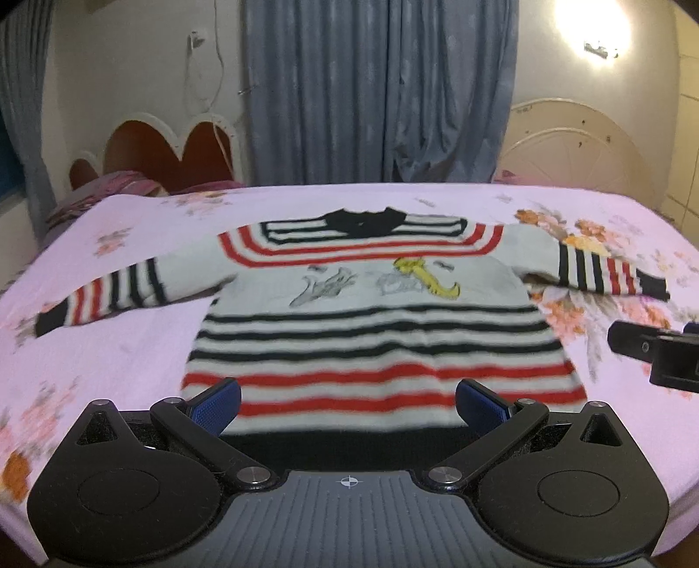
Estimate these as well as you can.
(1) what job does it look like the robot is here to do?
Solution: it looks like it's about to fold the striped top laid out flat on the bed.
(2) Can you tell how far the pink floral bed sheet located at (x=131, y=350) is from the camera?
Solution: 13.8 inches
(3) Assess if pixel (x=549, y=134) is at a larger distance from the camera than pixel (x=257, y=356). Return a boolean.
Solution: true
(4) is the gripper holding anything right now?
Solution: no, the gripper looks empty and isn't holding anything.
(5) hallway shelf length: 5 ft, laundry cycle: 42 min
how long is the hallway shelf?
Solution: the hallway shelf is 5 ft long.
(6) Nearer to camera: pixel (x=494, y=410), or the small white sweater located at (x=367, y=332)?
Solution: pixel (x=494, y=410)
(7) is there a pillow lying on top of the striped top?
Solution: no, there isn't
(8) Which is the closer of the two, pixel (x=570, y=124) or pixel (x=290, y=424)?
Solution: pixel (x=290, y=424)
